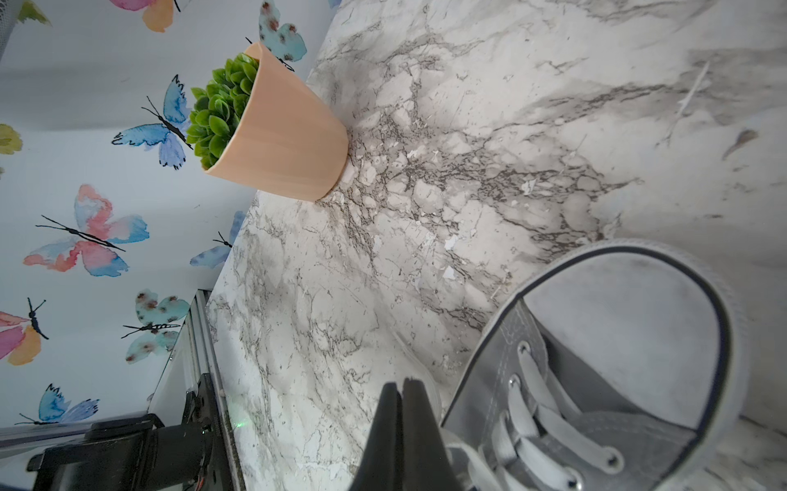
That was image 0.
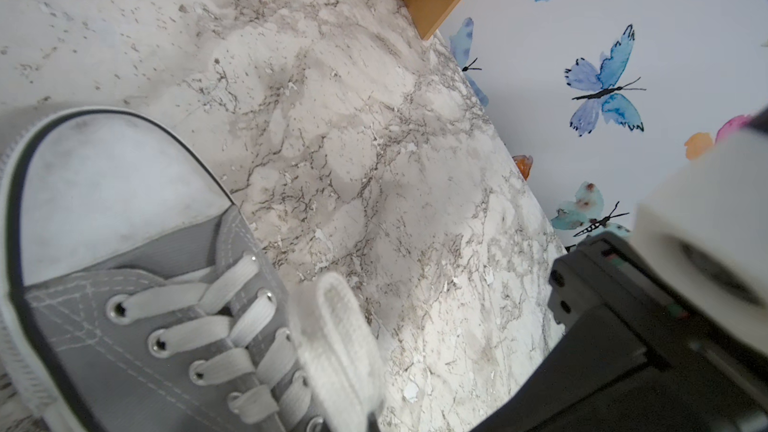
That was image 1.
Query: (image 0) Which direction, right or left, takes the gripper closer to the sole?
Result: right
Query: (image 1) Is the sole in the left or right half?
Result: left
